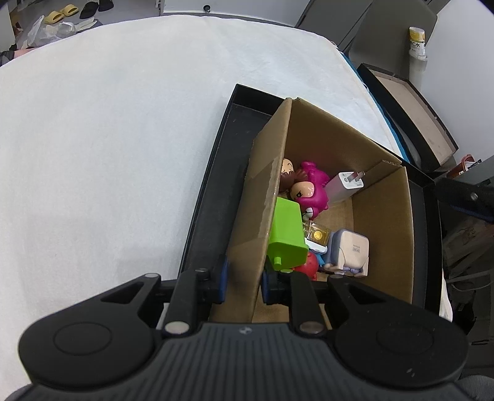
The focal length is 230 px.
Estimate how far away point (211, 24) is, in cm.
32.9
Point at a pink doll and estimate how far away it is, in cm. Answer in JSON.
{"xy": [310, 189], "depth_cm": 20.5}
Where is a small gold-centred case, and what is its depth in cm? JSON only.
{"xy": [318, 233], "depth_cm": 20.1}
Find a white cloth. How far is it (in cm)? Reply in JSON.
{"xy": [107, 138], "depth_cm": 20.5}
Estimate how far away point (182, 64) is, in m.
0.271
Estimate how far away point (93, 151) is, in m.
0.196
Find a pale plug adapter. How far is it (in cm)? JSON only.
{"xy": [343, 188], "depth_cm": 20.6}
